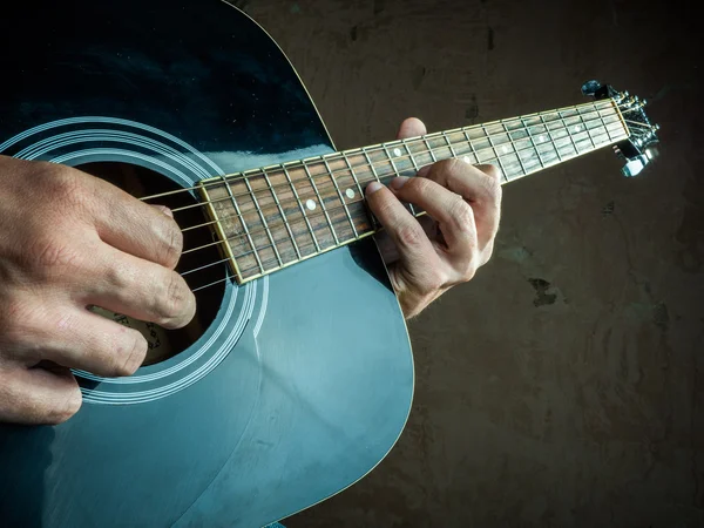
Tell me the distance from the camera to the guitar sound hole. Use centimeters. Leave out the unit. 47.6
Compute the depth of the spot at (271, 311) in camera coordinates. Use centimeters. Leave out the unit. 48.3
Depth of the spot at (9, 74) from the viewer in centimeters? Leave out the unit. 43.4
